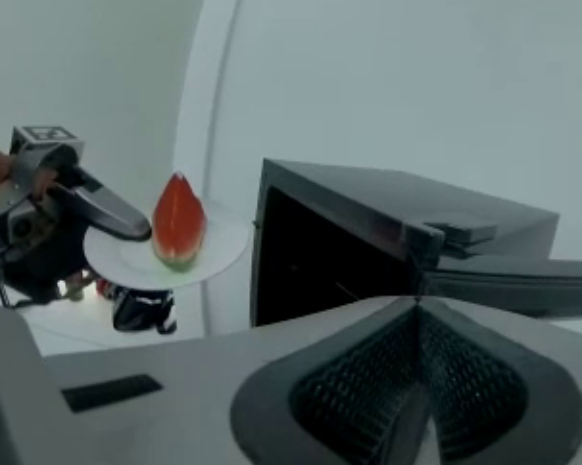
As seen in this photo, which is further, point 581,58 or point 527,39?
point 527,39

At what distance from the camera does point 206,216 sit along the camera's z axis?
331 mm

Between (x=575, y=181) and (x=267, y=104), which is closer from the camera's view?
(x=575, y=181)

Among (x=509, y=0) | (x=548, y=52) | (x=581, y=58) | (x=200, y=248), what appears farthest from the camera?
(x=509, y=0)

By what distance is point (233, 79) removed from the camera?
81.5 centimetres

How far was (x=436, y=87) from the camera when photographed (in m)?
0.78

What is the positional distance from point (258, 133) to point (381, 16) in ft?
1.75

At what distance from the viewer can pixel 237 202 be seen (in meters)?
0.92

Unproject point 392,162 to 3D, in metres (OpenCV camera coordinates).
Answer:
(0.313, -0.219, 0.868)

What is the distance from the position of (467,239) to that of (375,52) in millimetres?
828

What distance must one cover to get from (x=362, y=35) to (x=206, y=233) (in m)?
0.79

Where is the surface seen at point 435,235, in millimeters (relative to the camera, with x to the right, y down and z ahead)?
(77, 4, 148)

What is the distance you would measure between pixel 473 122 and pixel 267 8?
78.1 cm

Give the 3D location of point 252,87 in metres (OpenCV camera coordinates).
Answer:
(-0.134, -0.408, 0.819)

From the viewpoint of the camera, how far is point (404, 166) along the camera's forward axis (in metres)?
0.87

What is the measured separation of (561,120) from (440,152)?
41.4 cm

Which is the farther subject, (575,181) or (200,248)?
(575,181)

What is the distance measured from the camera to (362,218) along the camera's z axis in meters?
0.23

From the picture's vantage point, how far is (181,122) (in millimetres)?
846

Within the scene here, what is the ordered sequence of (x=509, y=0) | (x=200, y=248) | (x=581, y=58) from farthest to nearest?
(x=509, y=0) → (x=581, y=58) → (x=200, y=248)

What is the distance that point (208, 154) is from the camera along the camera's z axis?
0.88m

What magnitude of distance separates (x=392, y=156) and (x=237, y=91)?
51.6 centimetres

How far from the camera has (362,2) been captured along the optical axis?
711 mm
